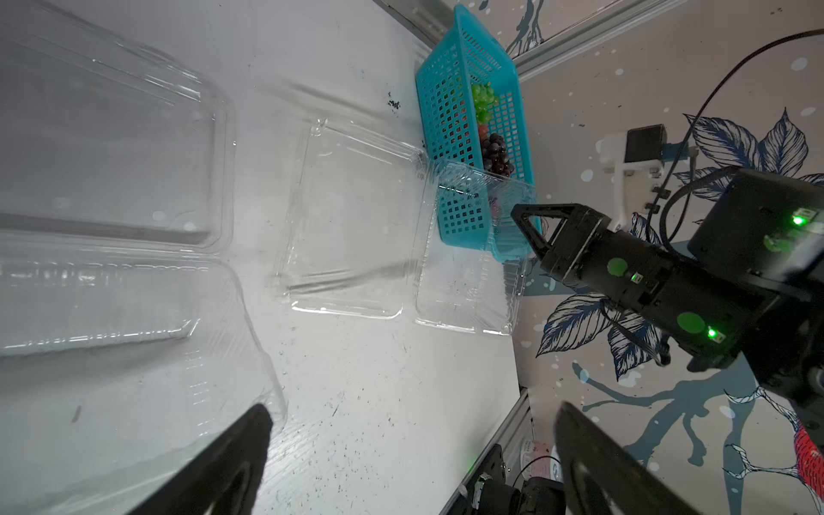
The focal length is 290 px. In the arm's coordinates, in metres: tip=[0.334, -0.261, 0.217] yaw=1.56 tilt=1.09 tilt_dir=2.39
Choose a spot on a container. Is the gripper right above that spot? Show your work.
Container: pixel (135, 363)
Going straight down, the gripper lands at: (197, 367)
Offset right in the image ≈ -0.036 m
Offset up in the image ≈ 0.006 m
Image right, in the arm's axes = (cos(yaw), sin(yaw)) = (cos(1.56), sin(1.56)) = (0.011, 1.000)
Image up, in the arm's axes = (-sin(yaw), cos(yaw)) = (-1.000, 0.011)
Move = offset right * image right + offset up * image up = -0.036 * (0.011, 1.000) + 0.006 * (-1.000, 0.011) = (-0.006, -0.036) m
Goal = tip + move = (0.334, -0.261) + (-0.006, -0.036) = (0.328, -0.297) m
Distance to move = sqrt((-0.006)^2 + (-0.036)^2) = 0.036 m
Lined up (within 0.02 m)? 0.036 >= 0.02, so no
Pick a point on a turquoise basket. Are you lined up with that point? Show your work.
Turquoise basket: pixel (450, 134)
Going straight down, the gripper lands at: (197, 367)
Offset right in the image ≈ 0.268 m
Offset up in the image ≈ 0.299 m
Image right, in the arm's axes = (cos(yaw), sin(yaw)) = (cos(1.56), sin(1.56)) = (0.011, 1.000)
Image up, in the arm's axes = (-sin(yaw), cos(yaw)) = (-1.000, 0.011)
Move = offset right * image right + offset up * image up = 0.268 * (0.011, 1.000) + 0.299 * (-1.000, 0.011) = (-0.296, 0.271) m
Goal = tip + move = (0.334, -0.261) + (-0.296, 0.271) = (0.038, 0.010) m
Distance to move = sqrt((-0.296)^2 + 0.271^2) = 0.401 m
Lined up (within 0.02 m)? 0.401 >= 0.02, so no
